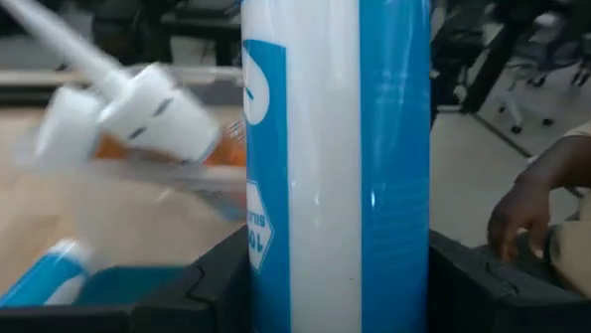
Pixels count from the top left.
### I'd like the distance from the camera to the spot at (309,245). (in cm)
6.4 cm from the camera.

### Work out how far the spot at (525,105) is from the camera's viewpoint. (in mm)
That's 2587 mm.

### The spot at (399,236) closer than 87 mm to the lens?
yep

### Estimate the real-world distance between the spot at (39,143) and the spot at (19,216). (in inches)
Estimated: 9.1 in.

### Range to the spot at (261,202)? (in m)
About 0.068 m from the camera.

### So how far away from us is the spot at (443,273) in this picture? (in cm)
Approximately 7.5 cm.

